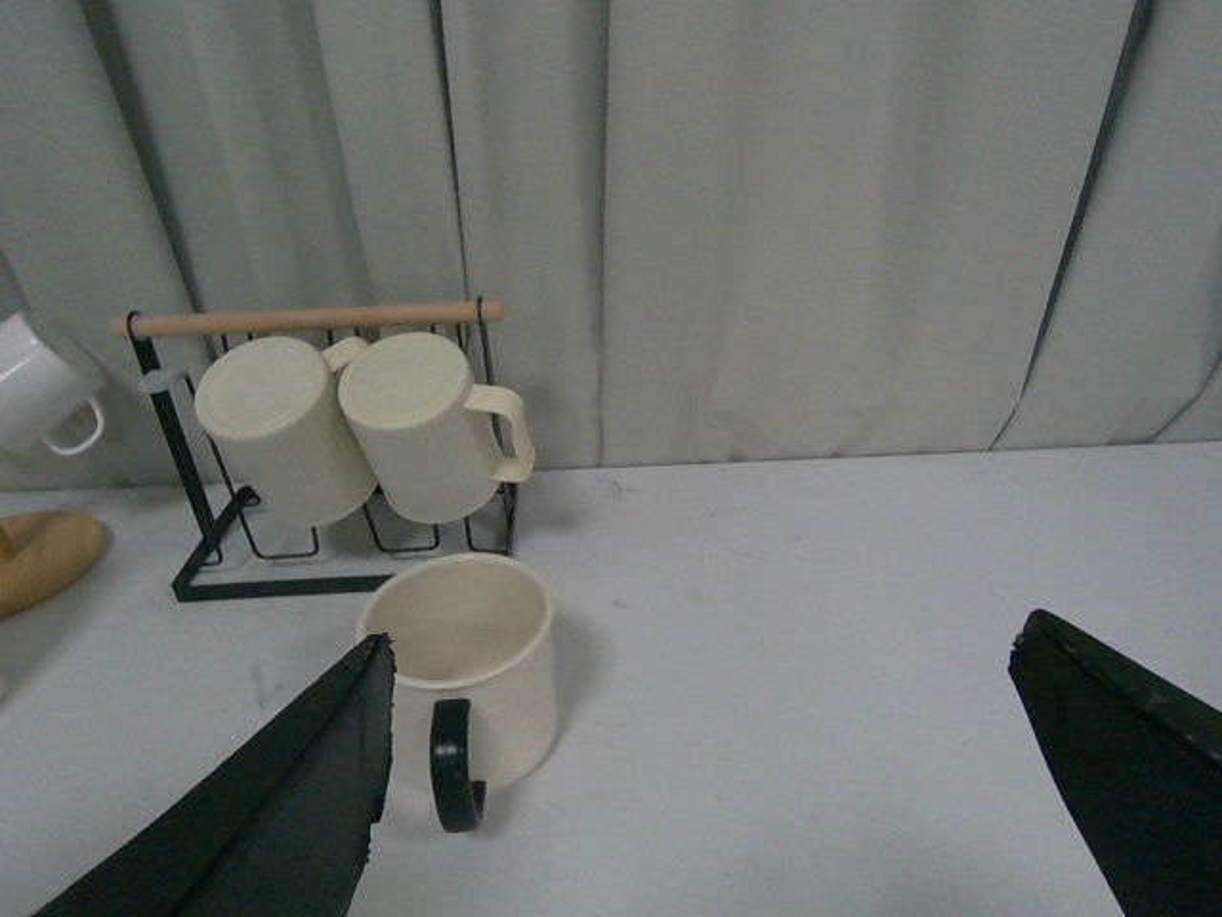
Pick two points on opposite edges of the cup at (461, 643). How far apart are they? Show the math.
Real size: about 12.0 cm
Opposite edges: (439, 558), (498, 787)
Size in pixels = sqrt((498 - 439)^2 + (787 - 558)^2) = 236 px
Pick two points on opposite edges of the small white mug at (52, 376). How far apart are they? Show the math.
Real size: about 8.6 cm
Opposite edges: (52, 323), (52, 449)
Size in pixels = 449 - 323 = 126 px
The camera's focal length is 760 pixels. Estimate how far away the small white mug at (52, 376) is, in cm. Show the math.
Distance from the camera = focal length * real size / size in pixels = 760 * 8.6 / 126 = 51.9 cm
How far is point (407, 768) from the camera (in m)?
0.376
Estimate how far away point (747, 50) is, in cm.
46.0
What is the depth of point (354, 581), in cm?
51.3
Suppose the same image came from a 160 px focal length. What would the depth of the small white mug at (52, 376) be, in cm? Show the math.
Distance from the camera = focal length * real size / size in pixels = 160 * 8.6 / 126 = 10.9 cm
